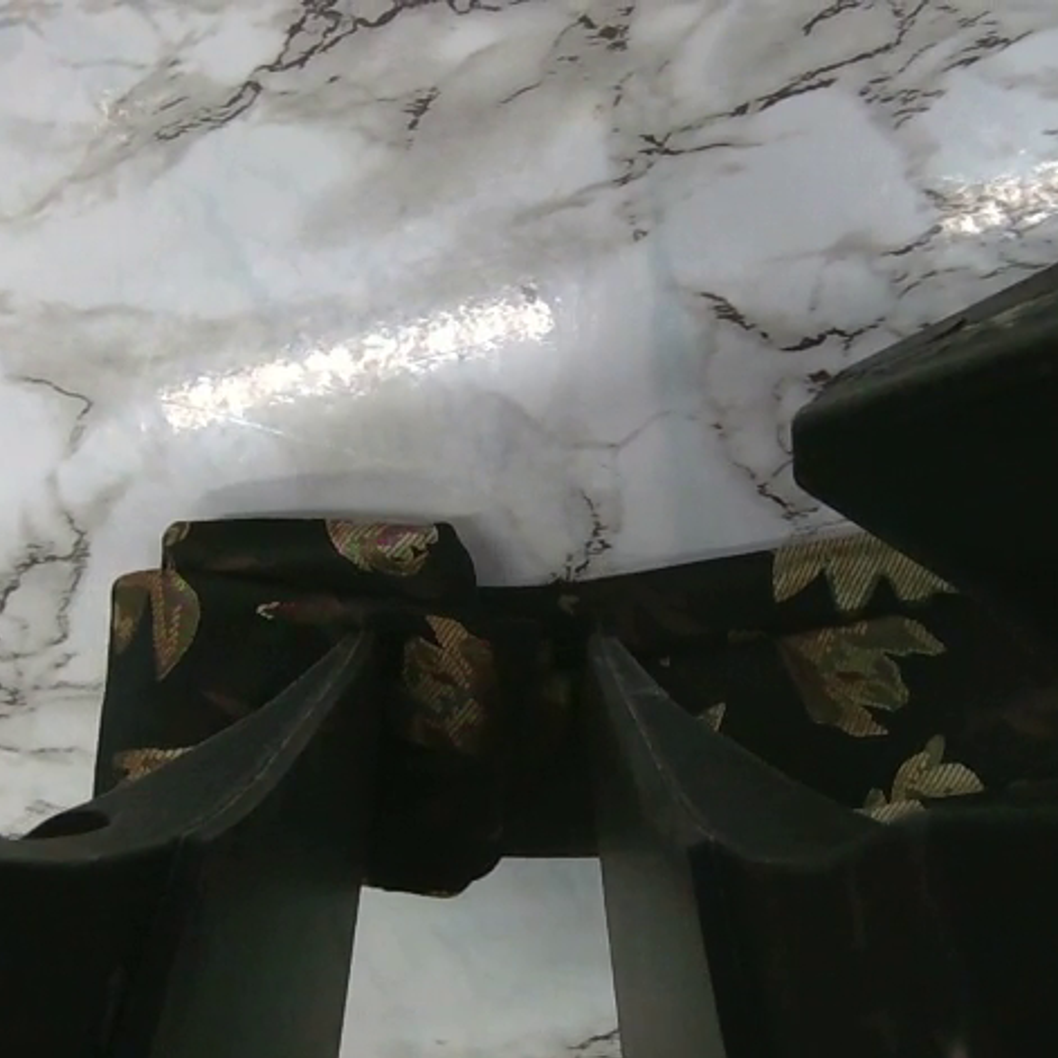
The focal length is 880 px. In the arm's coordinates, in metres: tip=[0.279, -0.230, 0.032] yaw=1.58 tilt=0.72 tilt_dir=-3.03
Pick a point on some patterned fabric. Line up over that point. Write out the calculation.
Patterned fabric: pixel (823, 652)
Where the gripper would land: (480, 660)
Gap right in the image ≈ 0.059 m
Gap up in the image ≈ 0.000 m
Image right, in the arm's axes = (cos(yaw), sin(yaw)) = (cos(1.58), sin(1.58)) = (-0.009, 1.000)
Image up, in the arm's axes = (-sin(yaw), cos(yaw)) = (-1.000, -0.009)
Move = gap right * image right + gap up * image up = 0.059 * (-0.009, 1.000) + 0.000 * (-1.000, -0.009) = (-0.001, 0.059) m
New position = tip + move = (0.279, -0.230) + (-0.001, 0.059) = (0.278, -0.171) m
Distance to move = sqrt((-0.001)^2 + 0.059^2) = 0.059 m
Already lined up (within 0.02 m)? 0.059 >= 0.02, so no
